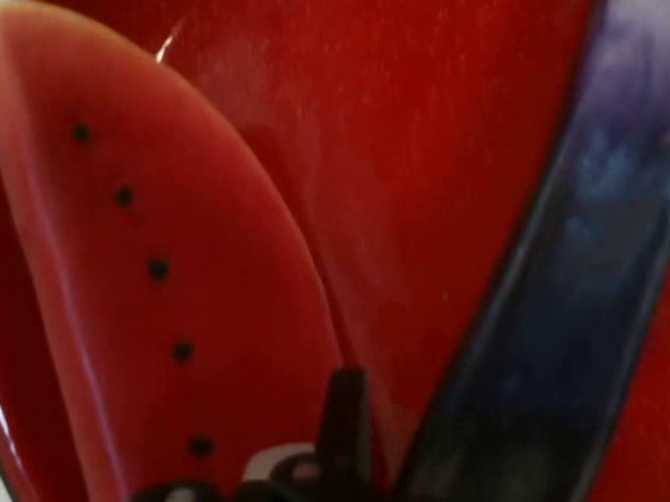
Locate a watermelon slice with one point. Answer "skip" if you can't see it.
(146, 275)

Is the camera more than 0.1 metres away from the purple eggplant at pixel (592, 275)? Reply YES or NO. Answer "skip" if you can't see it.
YES

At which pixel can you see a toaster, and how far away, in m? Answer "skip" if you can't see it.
skip

